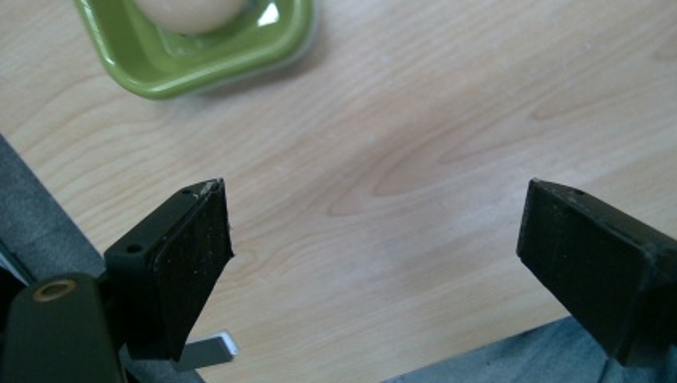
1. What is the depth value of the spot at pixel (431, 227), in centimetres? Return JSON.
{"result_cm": 19.8}
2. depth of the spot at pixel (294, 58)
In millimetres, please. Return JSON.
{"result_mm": 146}
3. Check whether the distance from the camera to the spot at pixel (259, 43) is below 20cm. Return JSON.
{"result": true}
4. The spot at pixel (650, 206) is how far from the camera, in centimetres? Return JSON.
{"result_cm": 18.5}
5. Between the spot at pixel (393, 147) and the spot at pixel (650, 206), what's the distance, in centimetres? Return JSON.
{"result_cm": 14.2}
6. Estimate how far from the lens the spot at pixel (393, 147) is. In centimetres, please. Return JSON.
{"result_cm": 18.4}
